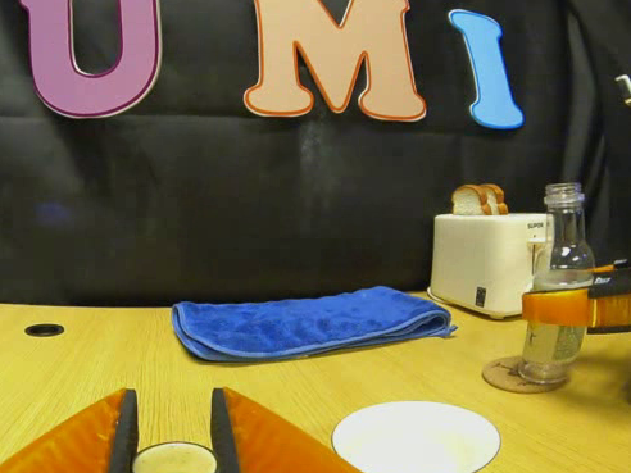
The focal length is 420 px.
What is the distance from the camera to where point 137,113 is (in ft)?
1.93

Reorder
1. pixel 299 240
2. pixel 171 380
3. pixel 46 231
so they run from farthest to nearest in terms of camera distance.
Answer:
pixel 299 240 > pixel 46 231 > pixel 171 380

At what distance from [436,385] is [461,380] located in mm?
29

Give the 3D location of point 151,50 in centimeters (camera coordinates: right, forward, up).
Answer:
(-22.8, 52.5, 32.3)

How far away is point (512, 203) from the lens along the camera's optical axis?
0.85 metres

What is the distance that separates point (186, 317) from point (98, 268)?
0.735ft

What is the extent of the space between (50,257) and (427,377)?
23.51 inches

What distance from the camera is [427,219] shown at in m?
0.79

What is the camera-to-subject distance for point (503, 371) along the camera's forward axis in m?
0.38

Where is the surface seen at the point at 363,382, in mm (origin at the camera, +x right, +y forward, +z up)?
(57, 391, -163)

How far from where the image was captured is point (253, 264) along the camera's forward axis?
69.8 cm

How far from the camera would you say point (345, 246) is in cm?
74.5

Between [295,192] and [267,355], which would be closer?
[267,355]

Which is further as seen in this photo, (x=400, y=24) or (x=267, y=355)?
(x=400, y=24)

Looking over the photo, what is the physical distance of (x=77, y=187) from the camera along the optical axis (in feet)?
1.89

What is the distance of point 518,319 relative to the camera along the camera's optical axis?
0.58 meters

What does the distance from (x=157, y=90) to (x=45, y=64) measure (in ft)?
0.67
